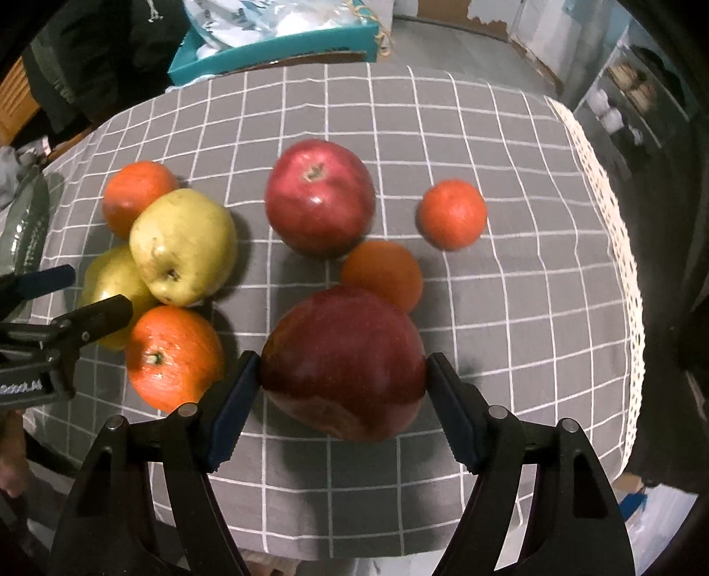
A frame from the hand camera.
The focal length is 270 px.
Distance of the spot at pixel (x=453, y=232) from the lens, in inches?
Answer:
It's about 5.9in away.
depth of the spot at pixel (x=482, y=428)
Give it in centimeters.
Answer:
Close to 6.3cm.
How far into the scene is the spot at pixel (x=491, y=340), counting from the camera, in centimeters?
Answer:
Close to 15.9cm.
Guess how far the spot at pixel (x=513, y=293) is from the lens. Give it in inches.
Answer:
Maybe 6.5in.
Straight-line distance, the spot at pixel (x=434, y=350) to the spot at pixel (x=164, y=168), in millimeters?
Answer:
About 232mm.
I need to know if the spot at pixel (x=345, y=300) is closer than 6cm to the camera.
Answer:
no
